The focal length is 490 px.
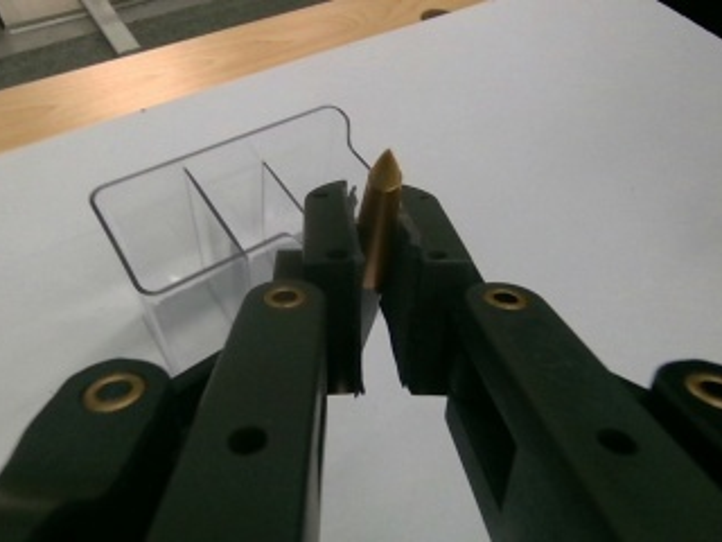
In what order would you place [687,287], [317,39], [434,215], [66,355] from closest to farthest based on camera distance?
1. [434,215]
2. [66,355]
3. [687,287]
4. [317,39]

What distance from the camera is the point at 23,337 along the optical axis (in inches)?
10.28

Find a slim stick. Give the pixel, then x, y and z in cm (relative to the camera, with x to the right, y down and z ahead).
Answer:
(380, 215), at (0.4, -1.1, 10.2)

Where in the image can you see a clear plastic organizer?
(201, 220)

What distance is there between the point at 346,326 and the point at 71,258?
0.887 ft

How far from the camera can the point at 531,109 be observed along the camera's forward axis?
1.452ft

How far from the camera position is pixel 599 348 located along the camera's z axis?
31.5 centimetres

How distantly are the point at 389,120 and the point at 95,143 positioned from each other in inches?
8.92

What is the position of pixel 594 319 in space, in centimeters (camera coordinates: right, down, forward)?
(15.3, 3.2, 32.7)

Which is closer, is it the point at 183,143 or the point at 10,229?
the point at 10,229

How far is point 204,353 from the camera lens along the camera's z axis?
0.272m

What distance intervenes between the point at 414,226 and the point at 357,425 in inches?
7.50

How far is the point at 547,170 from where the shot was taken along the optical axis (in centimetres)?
40.1

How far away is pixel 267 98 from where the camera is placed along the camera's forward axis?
1.309 feet

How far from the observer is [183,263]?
27.2cm

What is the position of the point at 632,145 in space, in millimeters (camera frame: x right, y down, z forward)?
(236, -109, 434)

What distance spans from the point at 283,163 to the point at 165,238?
0.072 metres

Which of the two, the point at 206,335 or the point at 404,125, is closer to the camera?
the point at 206,335

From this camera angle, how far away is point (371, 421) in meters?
0.267
